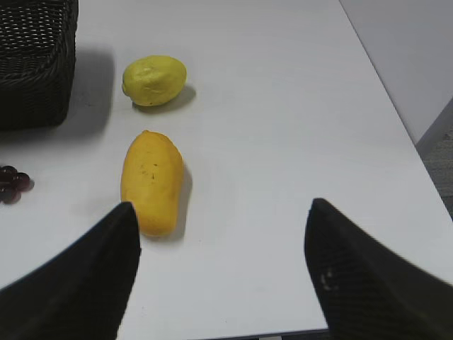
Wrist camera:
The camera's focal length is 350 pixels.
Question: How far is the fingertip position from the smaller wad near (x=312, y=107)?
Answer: I can't see the smaller wad here.

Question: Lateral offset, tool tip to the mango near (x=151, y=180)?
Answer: 6.7 centimeters left or so.

